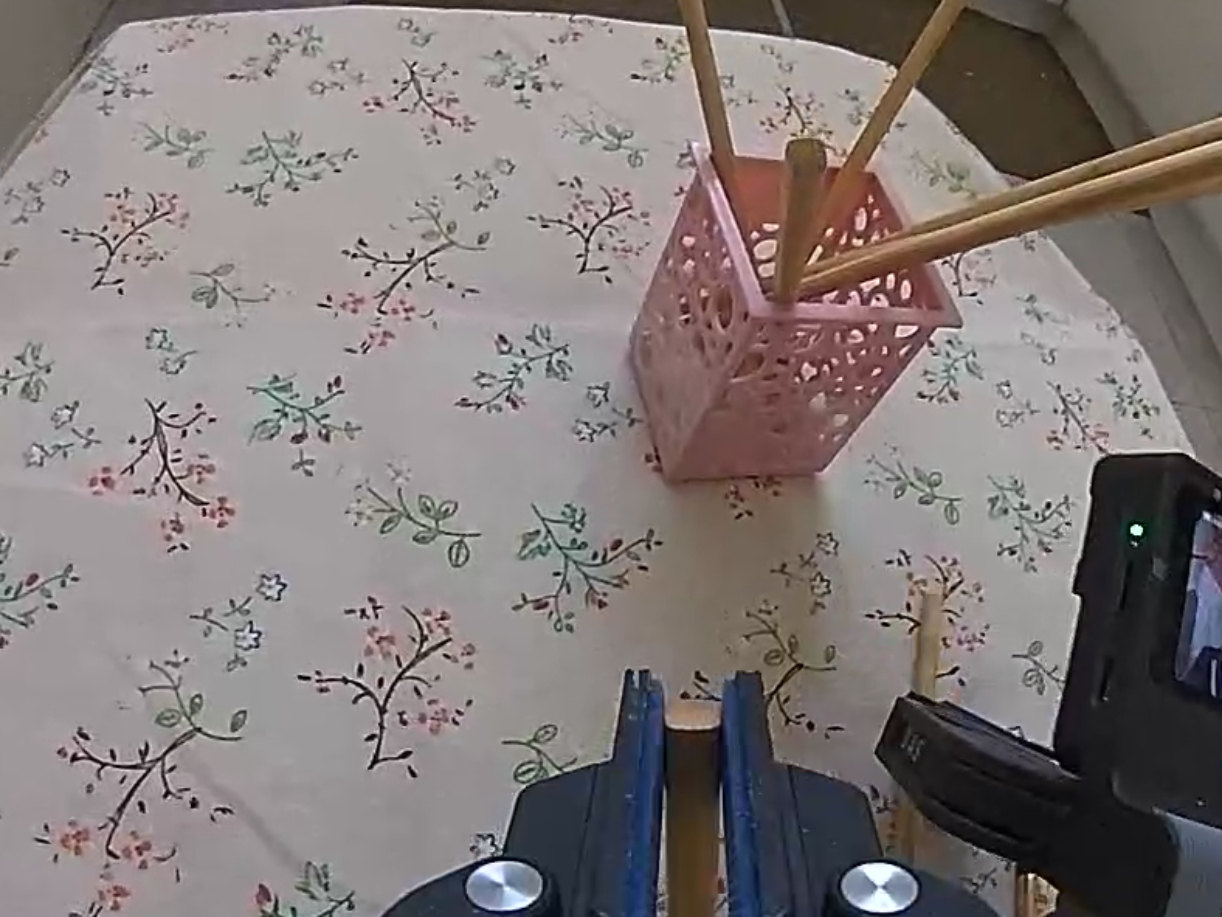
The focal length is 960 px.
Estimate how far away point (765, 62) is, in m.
0.507
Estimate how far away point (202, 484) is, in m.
0.294
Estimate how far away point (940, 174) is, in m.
0.521
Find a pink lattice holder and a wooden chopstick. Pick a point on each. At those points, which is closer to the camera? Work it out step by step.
Pink lattice holder: pixel (746, 388), depth ≈ 31.3 cm
Wooden chopstick: pixel (703, 59), depth ≈ 28.0 cm
Depths: 28.0 < 31.3
Answer: wooden chopstick
